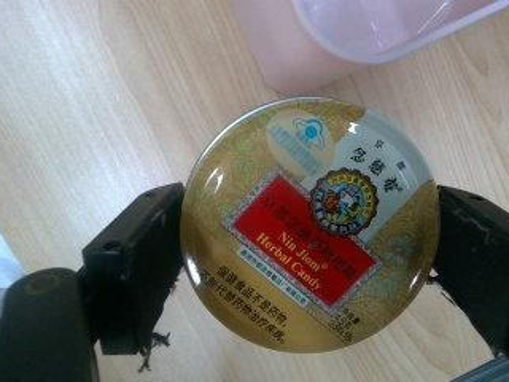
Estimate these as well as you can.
Set the gripper width for the round tin: how wide is it? Answer in a sentence.
To grasp the round tin, the gripper must open about 65 mm.
What depth does the camera see the round tin at? Answer in a sentence.
As far as I can tell, the round tin is 84 mm from the camera.
